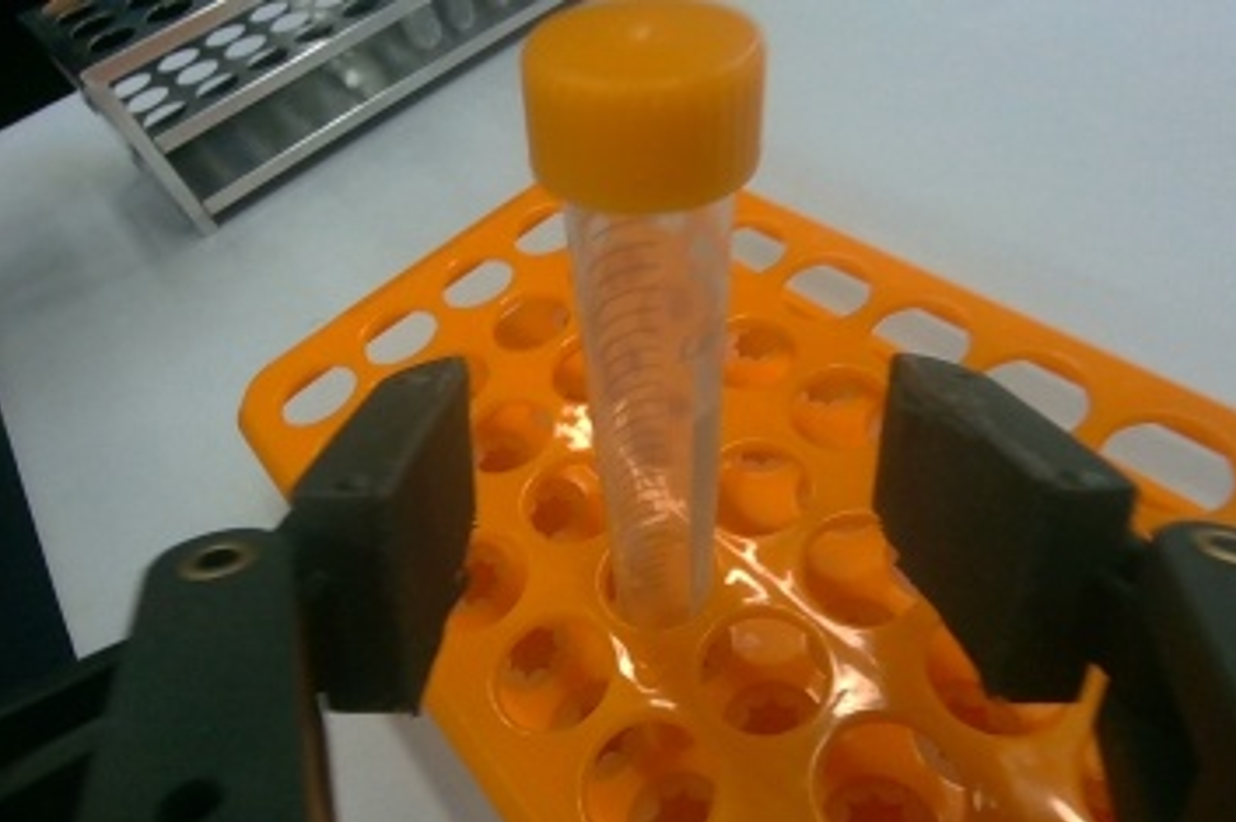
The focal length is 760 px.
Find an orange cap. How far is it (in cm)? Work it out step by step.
Position in the image: (642, 68)
Opposite edges: (526, 106), (761, 106)
Apparent size = 761 - 526 = 235 px
Real size: about 1.9 cm
Depth = focal length * real size / apparent size = 760 * 1.9 / 235 = 6.1 cm
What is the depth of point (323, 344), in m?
0.178
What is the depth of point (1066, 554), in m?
0.069
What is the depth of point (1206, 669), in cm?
5.5
